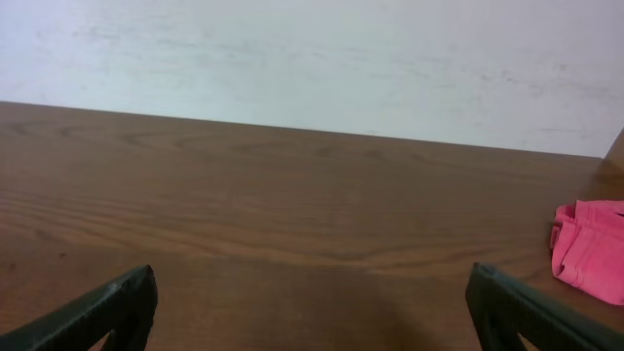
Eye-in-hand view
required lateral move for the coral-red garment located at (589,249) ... Right
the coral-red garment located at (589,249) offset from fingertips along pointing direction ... 20.9 cm
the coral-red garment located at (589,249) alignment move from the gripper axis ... Right: 30.5 cm; down: 14.6 cm
